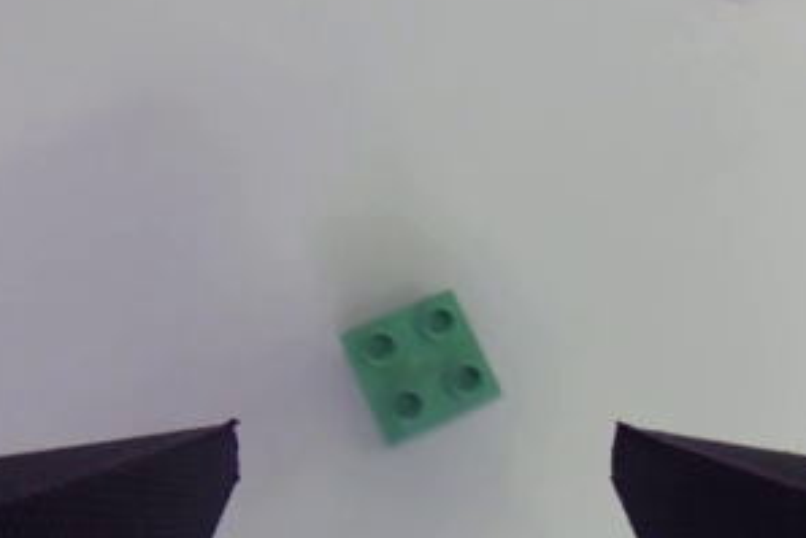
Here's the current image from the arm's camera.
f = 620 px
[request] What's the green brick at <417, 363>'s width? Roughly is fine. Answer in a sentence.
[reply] That'd be about 3 centimeters.
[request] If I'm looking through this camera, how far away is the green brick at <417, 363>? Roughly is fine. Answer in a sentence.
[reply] It's 16 centimeters away.
